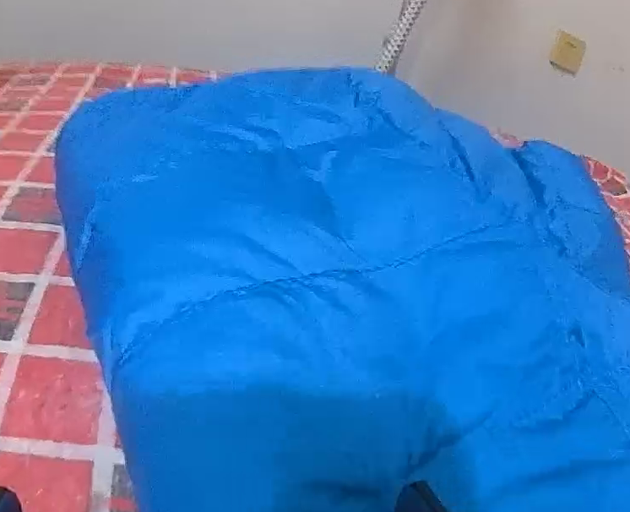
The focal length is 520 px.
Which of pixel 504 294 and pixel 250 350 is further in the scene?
pixel 504 294

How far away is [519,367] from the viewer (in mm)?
138

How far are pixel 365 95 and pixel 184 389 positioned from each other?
174mm

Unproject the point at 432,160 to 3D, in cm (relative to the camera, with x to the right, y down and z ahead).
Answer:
(4.9, -4.0, 20.9)

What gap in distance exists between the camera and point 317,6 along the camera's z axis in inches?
38.12

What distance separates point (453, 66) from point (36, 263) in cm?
105.7

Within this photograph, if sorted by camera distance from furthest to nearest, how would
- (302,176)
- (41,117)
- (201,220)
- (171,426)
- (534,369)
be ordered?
(41,117) > (302,176) > (201,220) > (534,369) > (171,426)

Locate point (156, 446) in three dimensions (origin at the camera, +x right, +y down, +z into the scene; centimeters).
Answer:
(-3.6, 4.4, 11.0)

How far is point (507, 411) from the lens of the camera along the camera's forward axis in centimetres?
13.0

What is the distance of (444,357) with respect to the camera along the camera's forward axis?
0.139 meters

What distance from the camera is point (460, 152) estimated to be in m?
0.218

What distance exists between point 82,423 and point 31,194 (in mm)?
194

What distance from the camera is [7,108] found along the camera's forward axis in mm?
434

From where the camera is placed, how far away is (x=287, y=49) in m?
1.009

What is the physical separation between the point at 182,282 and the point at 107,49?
3.200ft

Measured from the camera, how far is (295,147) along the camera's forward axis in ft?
0.684

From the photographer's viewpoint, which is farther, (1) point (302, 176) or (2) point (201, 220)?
(1) point (302, 176)

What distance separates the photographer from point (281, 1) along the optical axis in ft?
3.124

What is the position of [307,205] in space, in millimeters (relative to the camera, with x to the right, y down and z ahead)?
(-2, -17, 176)

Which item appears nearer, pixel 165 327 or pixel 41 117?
pixel 165 327

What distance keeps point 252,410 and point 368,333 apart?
0.040 meters

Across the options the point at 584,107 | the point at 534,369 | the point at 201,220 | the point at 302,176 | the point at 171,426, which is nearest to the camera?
the point at 171,426
